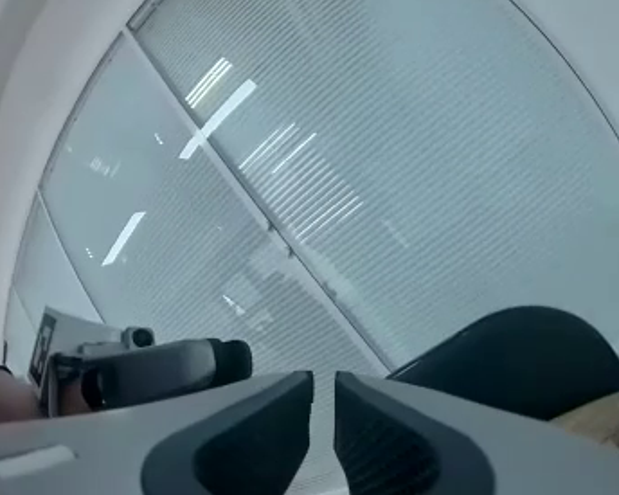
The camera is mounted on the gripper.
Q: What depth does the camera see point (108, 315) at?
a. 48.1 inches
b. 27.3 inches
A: a. 48.1 inches
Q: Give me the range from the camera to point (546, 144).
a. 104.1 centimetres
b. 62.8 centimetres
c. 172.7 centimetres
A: b. 62.8 centimetres
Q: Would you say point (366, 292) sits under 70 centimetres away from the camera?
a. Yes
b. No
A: b. No
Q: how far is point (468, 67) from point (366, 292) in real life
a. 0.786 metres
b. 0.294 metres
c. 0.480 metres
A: a. 0.786 metres
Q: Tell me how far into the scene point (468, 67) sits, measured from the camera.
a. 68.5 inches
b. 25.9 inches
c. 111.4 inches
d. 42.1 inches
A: b. 25.9 inches
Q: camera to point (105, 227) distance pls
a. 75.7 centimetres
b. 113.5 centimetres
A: b. 113.5 centimetres
